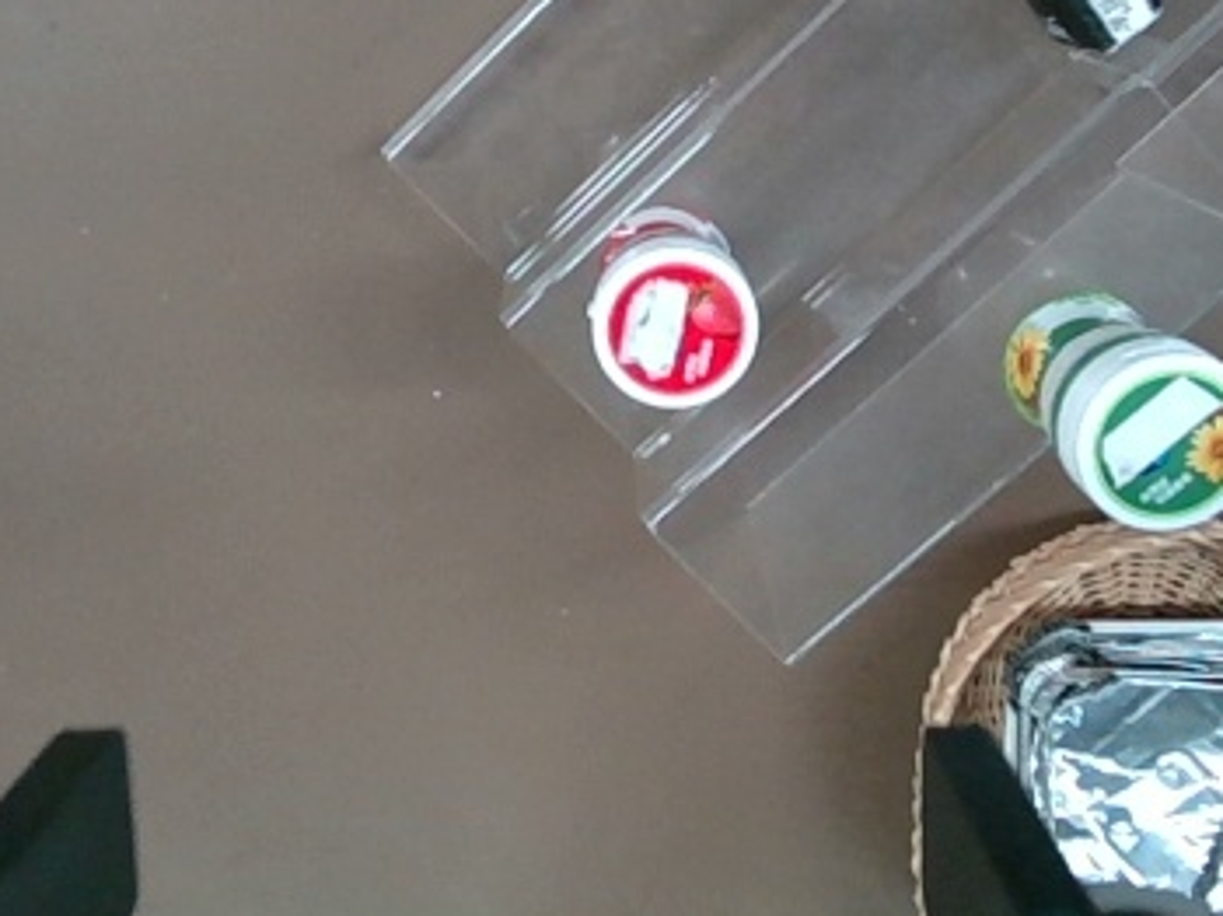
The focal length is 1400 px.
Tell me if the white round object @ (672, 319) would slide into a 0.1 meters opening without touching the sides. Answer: Yes.
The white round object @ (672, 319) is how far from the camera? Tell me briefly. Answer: About 0.41 meters.
